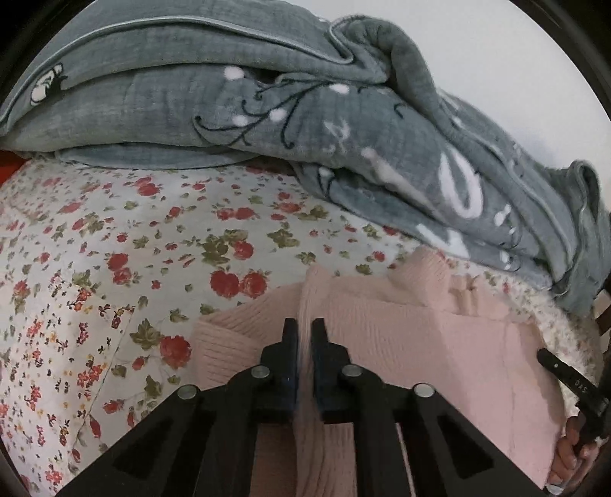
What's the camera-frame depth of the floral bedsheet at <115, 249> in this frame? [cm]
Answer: 14.7 cm
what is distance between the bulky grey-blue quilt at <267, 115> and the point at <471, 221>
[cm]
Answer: 26.1 cm
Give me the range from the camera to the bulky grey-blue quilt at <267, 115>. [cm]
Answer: 17.9 cm
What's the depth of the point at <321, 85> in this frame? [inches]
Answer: 6.7 in
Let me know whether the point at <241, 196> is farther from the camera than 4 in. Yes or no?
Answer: Yes
